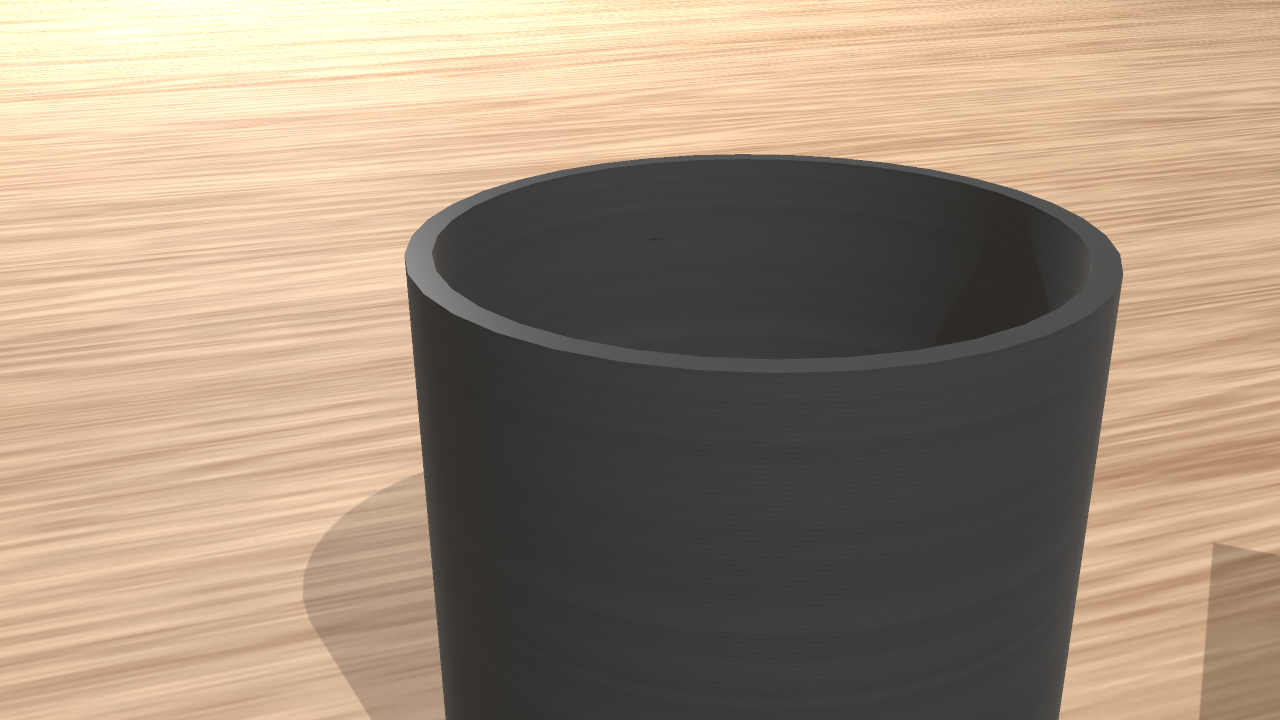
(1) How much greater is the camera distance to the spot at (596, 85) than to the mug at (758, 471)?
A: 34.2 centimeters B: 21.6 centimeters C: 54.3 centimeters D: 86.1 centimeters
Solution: C
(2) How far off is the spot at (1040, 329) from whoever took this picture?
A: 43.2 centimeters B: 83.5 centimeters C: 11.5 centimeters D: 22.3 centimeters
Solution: C
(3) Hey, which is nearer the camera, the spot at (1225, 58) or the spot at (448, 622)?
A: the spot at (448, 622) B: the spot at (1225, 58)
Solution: A
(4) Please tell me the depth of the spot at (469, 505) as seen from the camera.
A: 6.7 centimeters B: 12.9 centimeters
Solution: B
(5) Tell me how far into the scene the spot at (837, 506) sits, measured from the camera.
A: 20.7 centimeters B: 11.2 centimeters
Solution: B
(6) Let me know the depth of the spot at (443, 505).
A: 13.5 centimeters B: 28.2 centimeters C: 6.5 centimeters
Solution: A
